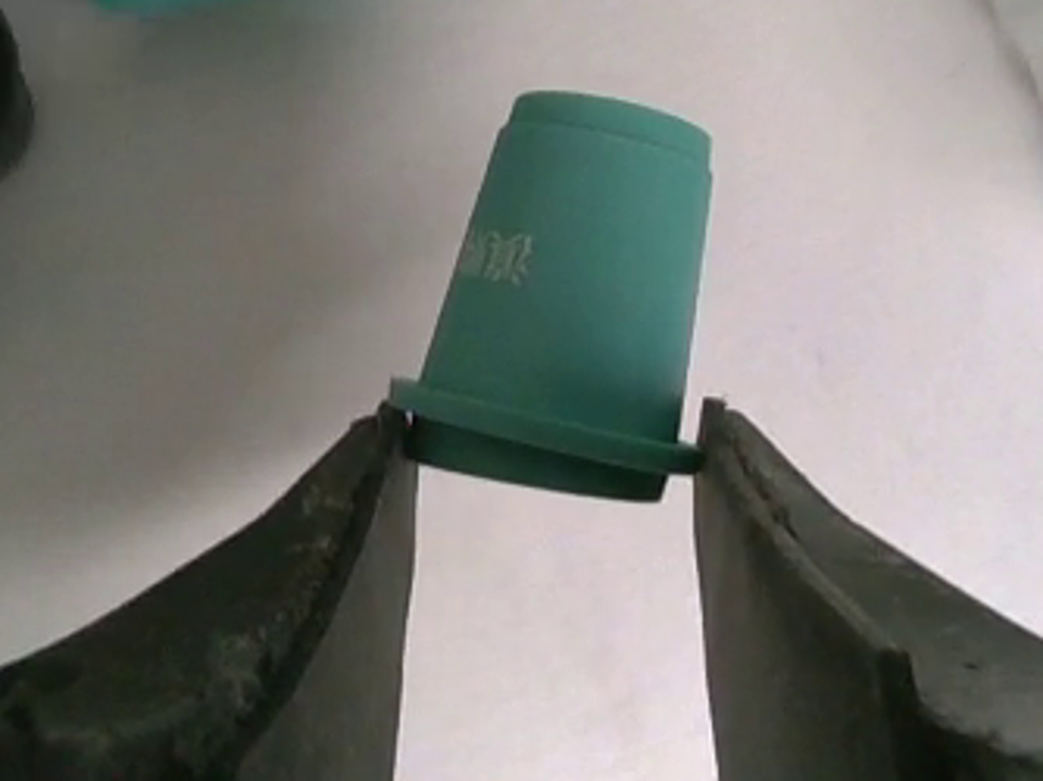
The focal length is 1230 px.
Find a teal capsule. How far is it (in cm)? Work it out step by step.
Pixel: (566, 288)
Edges: (533, 484), (598, 99)
Apparent size = sqrt((598 - 533)^2 + (484 - 99)^2) = 390 px
Real size ≈ 4.2 cm
Distance = focal length * real size / apparent size = 1230 * 4.2 / 390 = 13.2 cm
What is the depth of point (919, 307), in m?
0.213
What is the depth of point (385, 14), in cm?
20.2
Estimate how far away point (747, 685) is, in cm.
10.2
